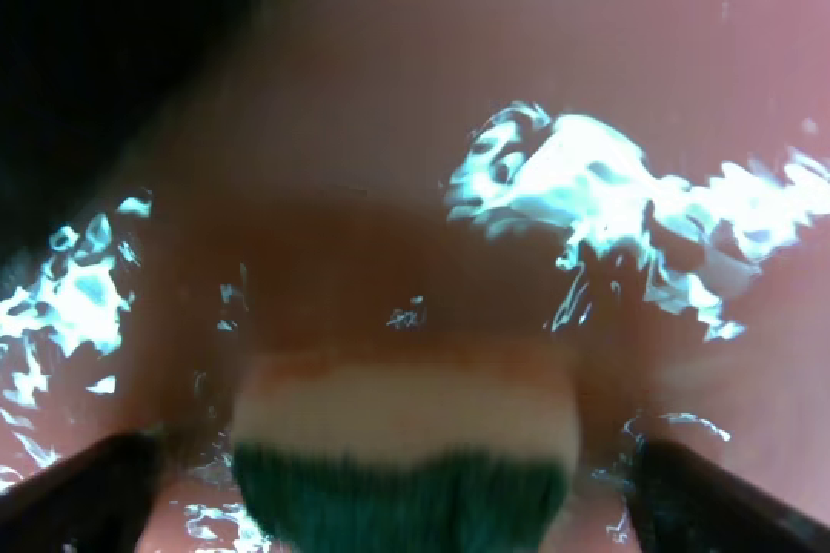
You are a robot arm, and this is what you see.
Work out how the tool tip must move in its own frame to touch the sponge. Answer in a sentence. Move 0 centimetres right, 2 centimetres up and 2 centimetres back.
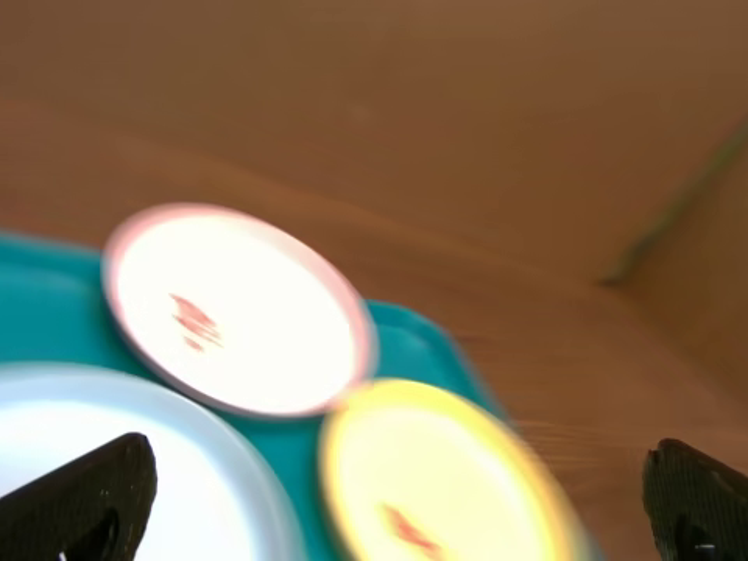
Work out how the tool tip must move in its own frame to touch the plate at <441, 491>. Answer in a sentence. Move 3 centimetres right, 21 centimetres down and 17 centimetres forward.
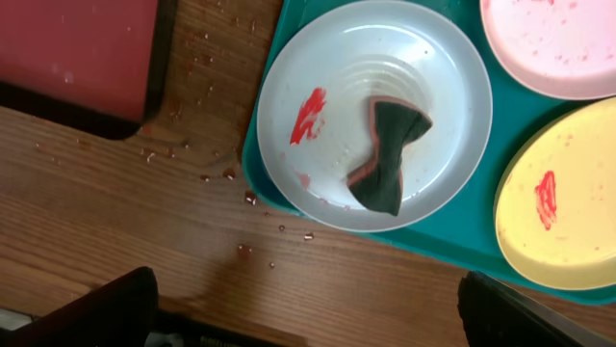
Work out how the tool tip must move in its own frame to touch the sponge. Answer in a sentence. Move 7 centimetres right, 0 centimetres up and 16 centimetres forward.
